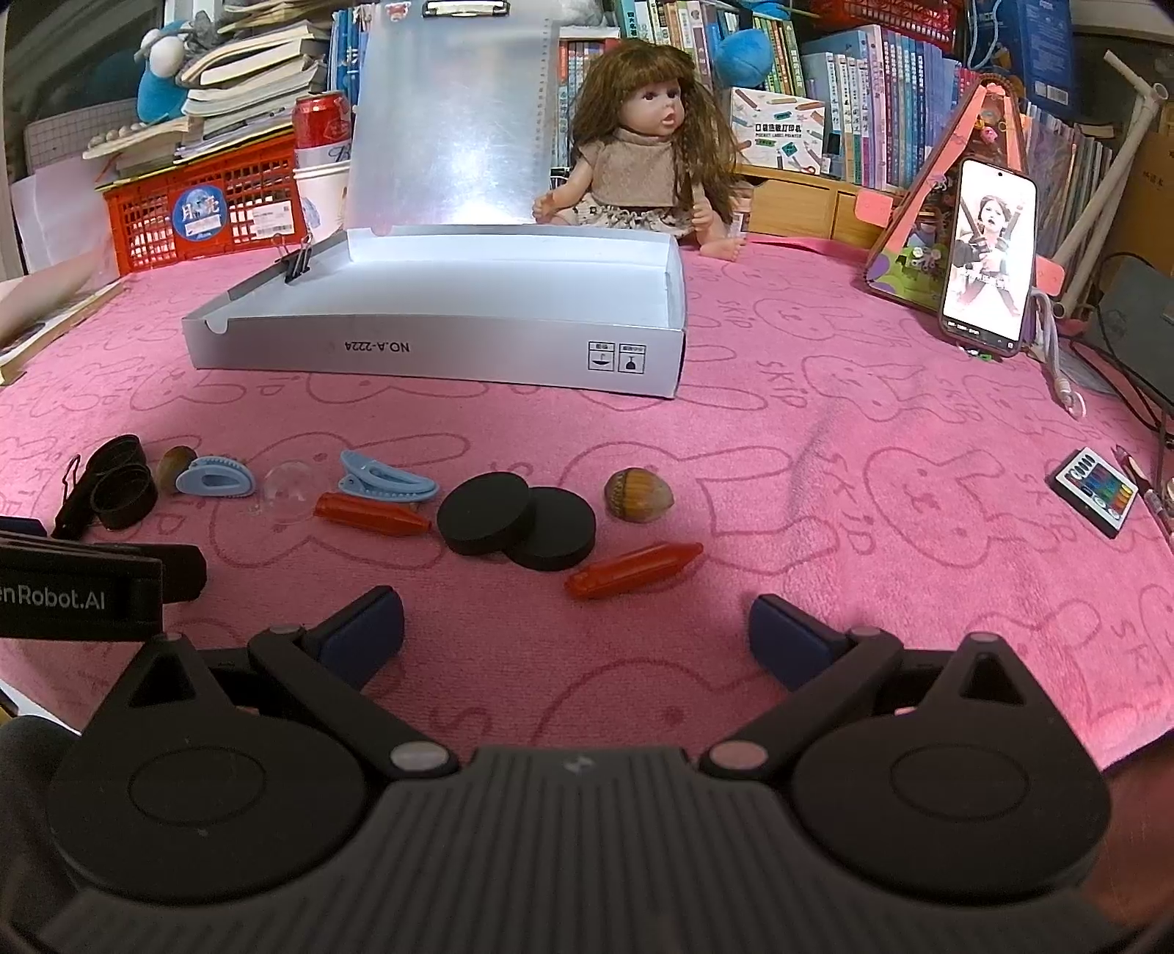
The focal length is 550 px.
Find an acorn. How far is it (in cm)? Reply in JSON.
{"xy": [637, 494], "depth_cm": 18.5}
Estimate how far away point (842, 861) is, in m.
0.038
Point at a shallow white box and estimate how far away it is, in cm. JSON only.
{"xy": [381, 319], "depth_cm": 25.0}
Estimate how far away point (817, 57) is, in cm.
48.1
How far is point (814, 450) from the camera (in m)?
0.227
